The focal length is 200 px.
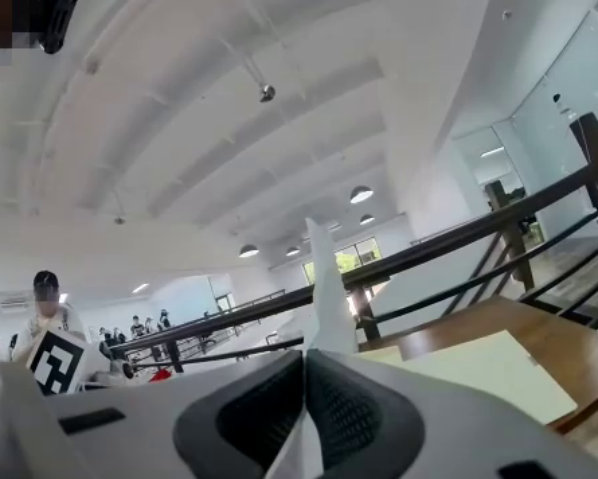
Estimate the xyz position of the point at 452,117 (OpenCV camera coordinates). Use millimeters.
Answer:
(1807, -1482, 1881)

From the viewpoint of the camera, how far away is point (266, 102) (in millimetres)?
2801

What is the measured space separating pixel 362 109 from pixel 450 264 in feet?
10.28

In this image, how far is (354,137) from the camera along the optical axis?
4.05 m

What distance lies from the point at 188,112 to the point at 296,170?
2.59 m

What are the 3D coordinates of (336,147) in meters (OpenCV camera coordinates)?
(0.808, -2.012, 4.197)

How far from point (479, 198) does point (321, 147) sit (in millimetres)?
3079

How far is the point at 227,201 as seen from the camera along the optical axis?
188.07 inches

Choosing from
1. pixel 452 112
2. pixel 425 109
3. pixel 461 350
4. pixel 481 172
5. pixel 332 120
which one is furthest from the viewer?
pixel 332 120

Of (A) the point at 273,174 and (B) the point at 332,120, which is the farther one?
(A) the point at 273,174

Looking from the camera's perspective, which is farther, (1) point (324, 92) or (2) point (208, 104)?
(1) point (324, 92)

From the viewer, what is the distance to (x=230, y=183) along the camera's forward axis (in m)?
4.28

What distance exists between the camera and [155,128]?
7.660 ft

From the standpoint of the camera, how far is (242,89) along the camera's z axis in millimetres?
2417

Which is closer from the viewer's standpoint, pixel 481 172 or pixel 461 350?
pixel 461 350

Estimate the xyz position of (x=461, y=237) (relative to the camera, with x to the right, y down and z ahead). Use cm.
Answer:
(64.2, -1.6, 67.3)

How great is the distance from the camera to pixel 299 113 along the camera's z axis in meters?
3.19

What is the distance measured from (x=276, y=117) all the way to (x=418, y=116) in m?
2.21

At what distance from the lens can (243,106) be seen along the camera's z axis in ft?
8.93

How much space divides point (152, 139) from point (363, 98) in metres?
3.49

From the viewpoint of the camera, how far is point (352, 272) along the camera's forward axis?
0.82 meters

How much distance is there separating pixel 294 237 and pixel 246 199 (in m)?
1.92

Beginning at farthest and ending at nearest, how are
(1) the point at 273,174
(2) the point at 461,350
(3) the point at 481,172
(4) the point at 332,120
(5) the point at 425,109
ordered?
(1) the point at 273,174 > (4) the point at 332,120 > (3) the point at 481,172 > (5) the point at 425,109 > (2) the point at 461,350
